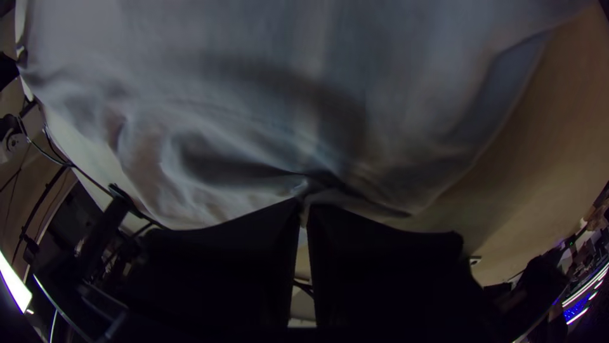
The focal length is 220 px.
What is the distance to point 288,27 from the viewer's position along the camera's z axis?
0.059 m

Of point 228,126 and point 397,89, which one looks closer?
point 397,89

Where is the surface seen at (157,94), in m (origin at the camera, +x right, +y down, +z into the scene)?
(-0.068, -0.023, 0.083)

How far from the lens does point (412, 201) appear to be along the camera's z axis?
93mm

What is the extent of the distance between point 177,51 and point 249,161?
57 mm

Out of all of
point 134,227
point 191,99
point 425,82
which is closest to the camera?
point 425,82

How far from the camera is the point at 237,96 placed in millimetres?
77

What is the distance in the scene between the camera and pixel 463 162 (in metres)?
0.074

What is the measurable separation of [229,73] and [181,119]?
0.038 metres

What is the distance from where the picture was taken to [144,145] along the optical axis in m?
0.105

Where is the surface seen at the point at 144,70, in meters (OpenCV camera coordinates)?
(-0.073, -0.034, 0.076)

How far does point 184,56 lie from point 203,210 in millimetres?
102

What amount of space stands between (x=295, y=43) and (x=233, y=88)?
29mm

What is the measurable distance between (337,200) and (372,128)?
3.9 centimetres

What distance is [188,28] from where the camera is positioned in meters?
0.063

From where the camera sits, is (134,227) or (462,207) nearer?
(462,207)

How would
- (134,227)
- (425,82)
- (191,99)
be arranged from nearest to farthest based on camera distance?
(425,82) → (191,99) → (134,227)

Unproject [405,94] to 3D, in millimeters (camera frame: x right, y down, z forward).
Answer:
(33, -16, 65)

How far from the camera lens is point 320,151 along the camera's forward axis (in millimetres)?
85

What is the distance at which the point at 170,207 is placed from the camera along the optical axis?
137 millimetres

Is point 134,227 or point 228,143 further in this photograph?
point 134,227

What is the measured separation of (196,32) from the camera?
63mm
